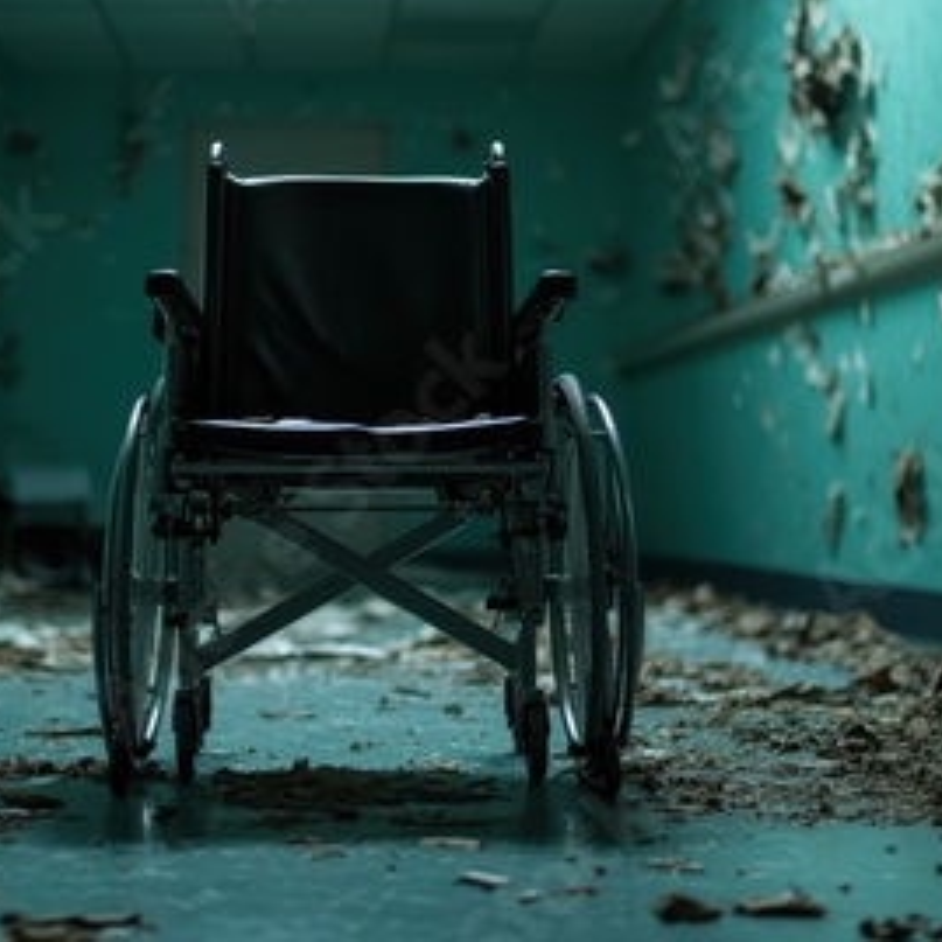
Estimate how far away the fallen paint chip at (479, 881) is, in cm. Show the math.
Edges: (458, 874), (508, 884)
Physical size: about 5.2 cm
Size in pixels = sqrt((508 - 458)^2 + (884 - 874)^2) = 51 px
Focal length: about 1670 px
Depth = focal length * physical size / size in pixels = 1670 * 5.2 / 51 = 170.3 cm
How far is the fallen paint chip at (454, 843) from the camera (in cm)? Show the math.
Edges: (419, 839), (481, 844)
Physical size: about 7.0 cm
Size in pixels = sqrt((481 - 419)^2 + (844 - 839)^2) = 62 px
Depth = focal length * physical size / size in pixels = 1670 * 7.0 / 62 = 188.5 cm
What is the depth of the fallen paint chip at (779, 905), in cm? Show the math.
Edges: (732, 907), (825, 907)
Physical size: about 8.7 cm
Size in pixels = 825 - 732 = 93 px
Depth = focal length * physical size / size in pixels = 1670 * 8.7 / 93 = 156.2 cm
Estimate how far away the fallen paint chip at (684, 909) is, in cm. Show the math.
Edges: (654, 910), (722, 910)
Physical size: about 6.3 cm
Size in pixels = 722 - 654 = 68 px
Depth = focal length * physical size / size in pixels = 1670 * 6.3 / 68 = 154.7 cm
